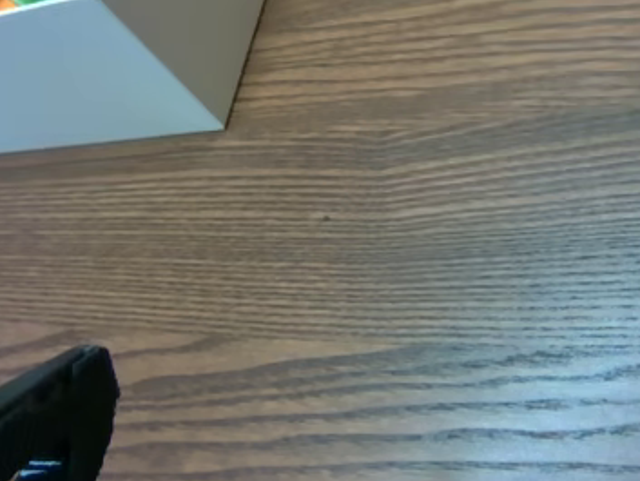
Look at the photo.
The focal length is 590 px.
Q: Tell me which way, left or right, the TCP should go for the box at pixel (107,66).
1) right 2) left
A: 2)
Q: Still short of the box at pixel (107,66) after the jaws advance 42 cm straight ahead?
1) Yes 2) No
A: 2)
